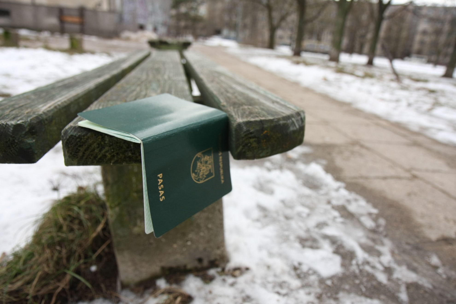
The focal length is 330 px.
the depth at the passport cover?
Answer:
0.33 m
So how far is the passport cover near (172, 154) from the gold coat of arms emblem near (202, 166)?
Answer:
0.05 m
Identify whichever of the gold coat of arms emblem and the surface at (58, 249) lies farther from the camera.
Answer:
the surface at (58, 249)
What's the z-distance of the surface at (124, 133) from the camera?
Answer:
0.31 m
